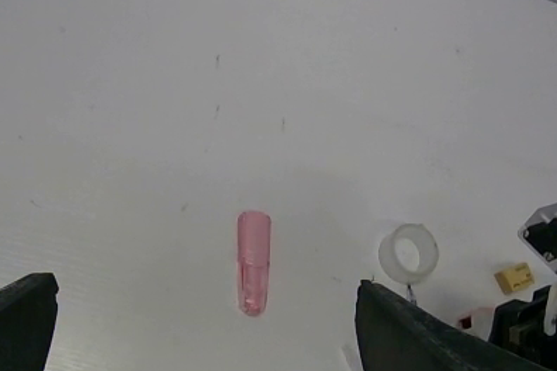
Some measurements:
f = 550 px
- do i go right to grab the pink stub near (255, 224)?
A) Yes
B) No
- A
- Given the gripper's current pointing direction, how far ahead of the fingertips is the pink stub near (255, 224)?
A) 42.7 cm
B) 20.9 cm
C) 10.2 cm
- B
